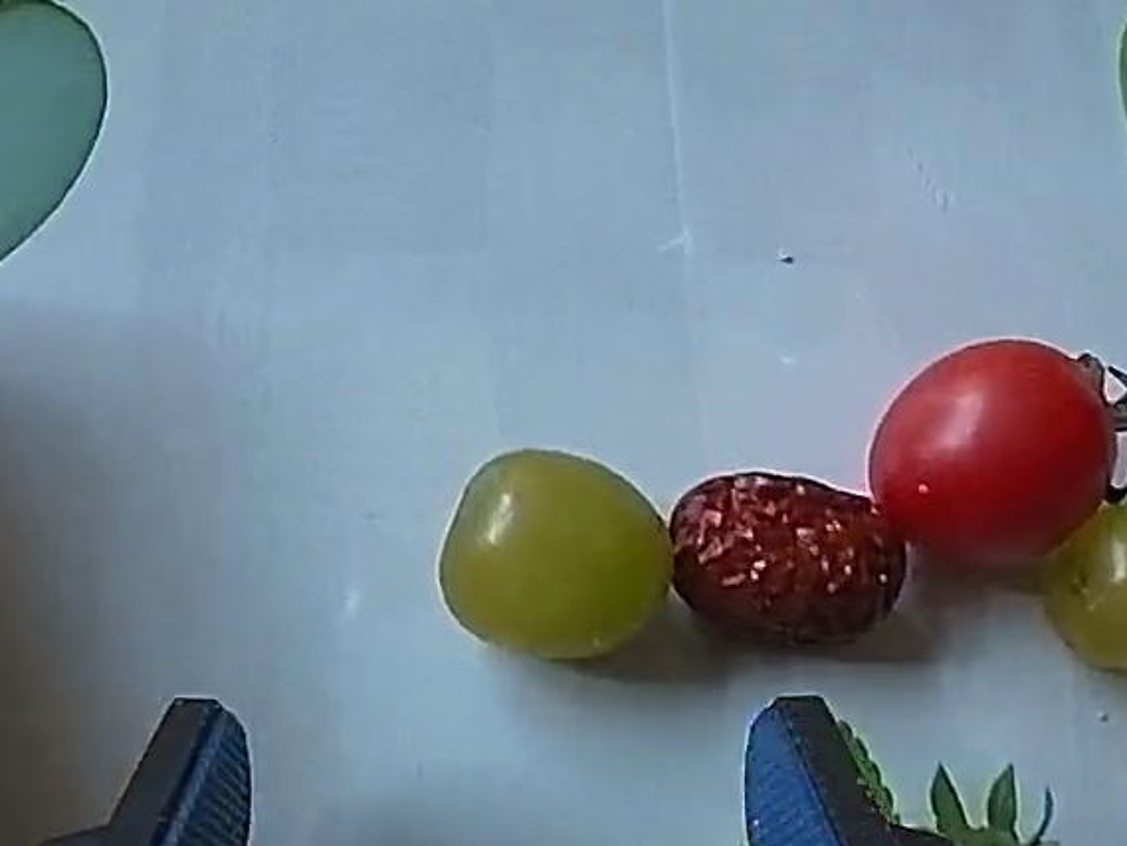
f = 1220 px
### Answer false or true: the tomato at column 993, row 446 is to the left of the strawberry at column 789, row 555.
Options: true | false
false

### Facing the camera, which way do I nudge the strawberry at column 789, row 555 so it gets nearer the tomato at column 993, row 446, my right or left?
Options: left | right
left

